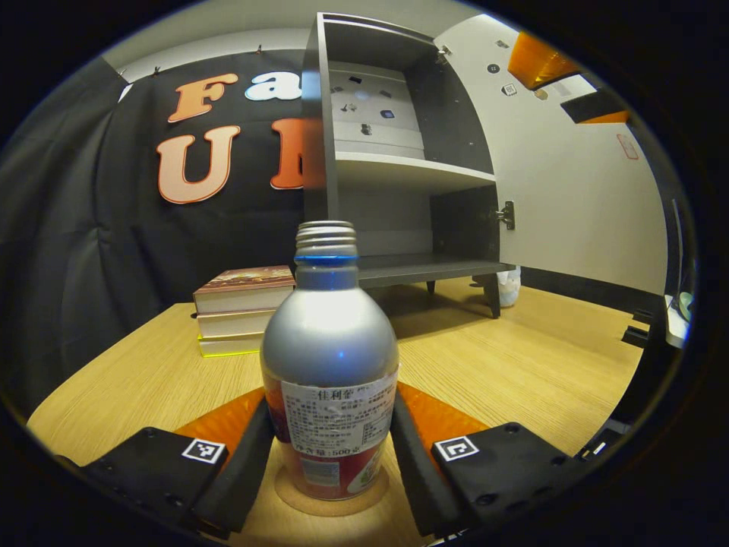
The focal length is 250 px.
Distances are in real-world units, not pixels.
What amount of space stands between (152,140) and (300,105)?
60.7 centimetres

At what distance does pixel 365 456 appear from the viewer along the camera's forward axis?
0.090 m

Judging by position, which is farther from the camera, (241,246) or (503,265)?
(241,246)

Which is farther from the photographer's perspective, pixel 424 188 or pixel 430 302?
pixel 430 302

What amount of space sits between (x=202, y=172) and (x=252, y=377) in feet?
2.488

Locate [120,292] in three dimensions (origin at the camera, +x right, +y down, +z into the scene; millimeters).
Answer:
(-885, 74, 547)

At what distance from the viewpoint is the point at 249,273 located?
526mm

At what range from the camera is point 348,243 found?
0.101 meters

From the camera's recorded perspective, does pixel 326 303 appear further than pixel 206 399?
No

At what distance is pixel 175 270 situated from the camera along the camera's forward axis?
2.143 ft

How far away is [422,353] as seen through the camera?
37.0cm

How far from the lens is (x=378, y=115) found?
61.9 centimetres

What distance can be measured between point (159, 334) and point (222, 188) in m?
0.551

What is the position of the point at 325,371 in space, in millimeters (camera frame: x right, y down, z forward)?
(-13, 41, 82)

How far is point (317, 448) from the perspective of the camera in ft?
0.268

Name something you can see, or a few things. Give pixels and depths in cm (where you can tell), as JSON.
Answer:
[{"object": "bottle", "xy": [330, 364], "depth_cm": 8.3}, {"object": "wooden table", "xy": [148, 381], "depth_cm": 22.1}, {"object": "round coaster", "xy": [332, 507]}]

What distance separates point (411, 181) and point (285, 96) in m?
0.721

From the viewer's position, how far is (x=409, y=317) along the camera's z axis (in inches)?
20.81
